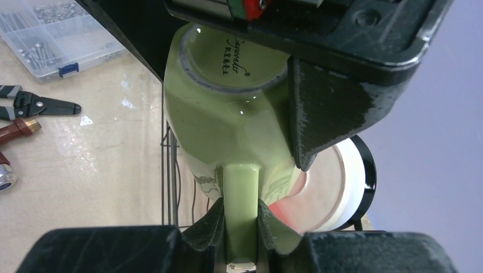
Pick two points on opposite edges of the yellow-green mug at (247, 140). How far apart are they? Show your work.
Physical span ≈ 4.6 cm
Endpoints: (181, 147), (288, 137)
Span in pixels = √((288 − 181)² + (147 − 137)²) = 107 px
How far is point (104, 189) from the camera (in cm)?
37.2
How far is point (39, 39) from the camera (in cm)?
35.5
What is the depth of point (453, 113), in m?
0.475
